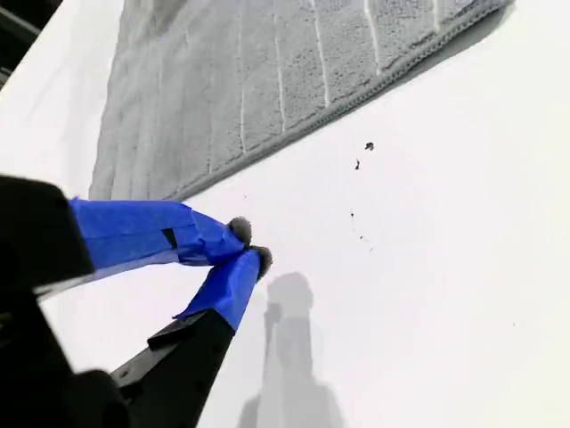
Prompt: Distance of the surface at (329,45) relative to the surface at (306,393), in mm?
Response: Around 156 millimetres, point to point.

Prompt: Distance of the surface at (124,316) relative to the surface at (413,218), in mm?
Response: Around 190 millimetres, point to point.

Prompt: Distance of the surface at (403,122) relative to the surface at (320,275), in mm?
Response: Around 68 millimetres, point to point.

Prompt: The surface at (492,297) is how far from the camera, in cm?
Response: 11.8 centimetres.

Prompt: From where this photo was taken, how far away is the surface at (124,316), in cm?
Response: 24.8 centimetres, roughly.

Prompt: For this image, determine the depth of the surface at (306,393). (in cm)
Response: It's roughly 14.9 centimetres from the lens.

